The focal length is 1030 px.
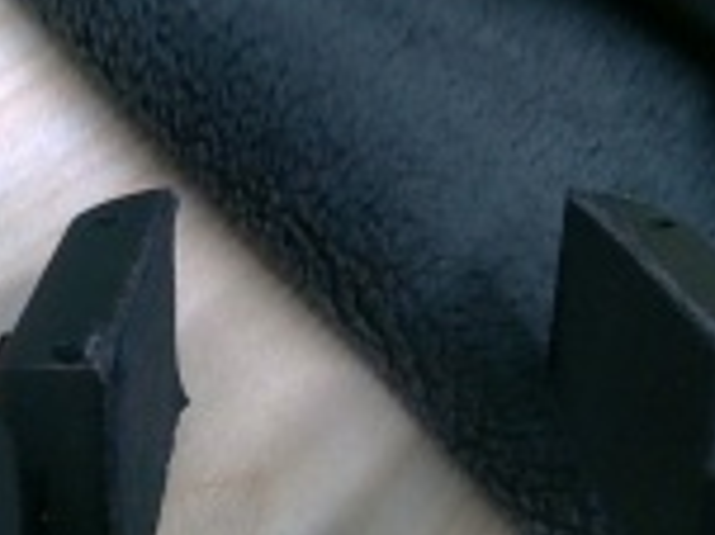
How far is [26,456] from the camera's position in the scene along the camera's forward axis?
0.225ft

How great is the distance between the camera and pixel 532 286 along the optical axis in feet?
0.352

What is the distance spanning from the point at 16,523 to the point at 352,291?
0.048 m

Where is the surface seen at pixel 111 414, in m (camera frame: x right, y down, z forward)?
(-0.017, 0.010, 0.069)

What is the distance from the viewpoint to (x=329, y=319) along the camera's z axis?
102 millimetres

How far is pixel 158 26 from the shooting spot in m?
0.107

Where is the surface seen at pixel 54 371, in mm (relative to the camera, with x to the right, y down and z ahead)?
(-20, 7, 67)

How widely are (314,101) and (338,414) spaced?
35mm

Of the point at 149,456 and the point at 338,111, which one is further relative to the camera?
the point at 338,111

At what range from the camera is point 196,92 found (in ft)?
0.346

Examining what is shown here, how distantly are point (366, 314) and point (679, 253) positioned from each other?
0.030 meters

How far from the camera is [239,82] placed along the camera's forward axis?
0.349 feet

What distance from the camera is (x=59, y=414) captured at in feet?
0.222

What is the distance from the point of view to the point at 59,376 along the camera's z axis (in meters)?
0.067

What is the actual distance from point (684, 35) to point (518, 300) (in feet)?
0.174

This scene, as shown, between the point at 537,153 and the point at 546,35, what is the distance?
0.021 m

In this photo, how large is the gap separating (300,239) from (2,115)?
0.044m

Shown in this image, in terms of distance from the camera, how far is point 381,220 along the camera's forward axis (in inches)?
4.09

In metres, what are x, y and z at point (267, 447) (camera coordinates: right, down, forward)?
(-0.010, 0.019, 0.113)
